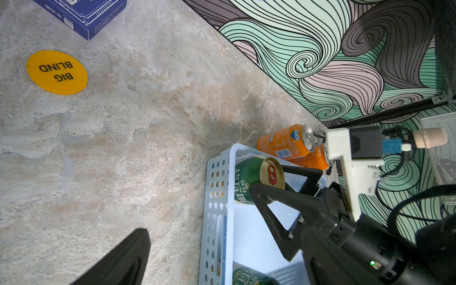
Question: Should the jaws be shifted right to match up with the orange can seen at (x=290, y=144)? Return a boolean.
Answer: true

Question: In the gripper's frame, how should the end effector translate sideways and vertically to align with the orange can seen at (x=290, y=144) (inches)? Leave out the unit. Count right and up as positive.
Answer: [5.2, -2.1]

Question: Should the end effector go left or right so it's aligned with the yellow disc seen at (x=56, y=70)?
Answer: left

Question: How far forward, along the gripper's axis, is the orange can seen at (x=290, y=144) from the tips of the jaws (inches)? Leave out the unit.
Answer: 8.8

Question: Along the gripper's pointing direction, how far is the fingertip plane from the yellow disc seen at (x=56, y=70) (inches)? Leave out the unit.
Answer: 5.4

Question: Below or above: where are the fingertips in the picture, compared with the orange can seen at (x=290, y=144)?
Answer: below

